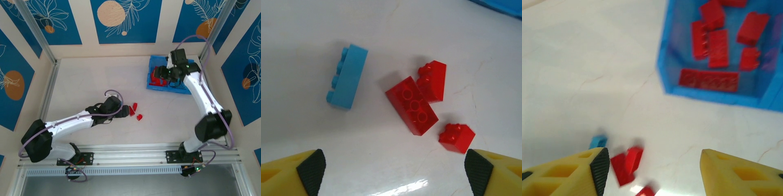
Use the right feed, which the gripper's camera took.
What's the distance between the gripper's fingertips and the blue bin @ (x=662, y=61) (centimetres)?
Roughly 15.8 centimetres

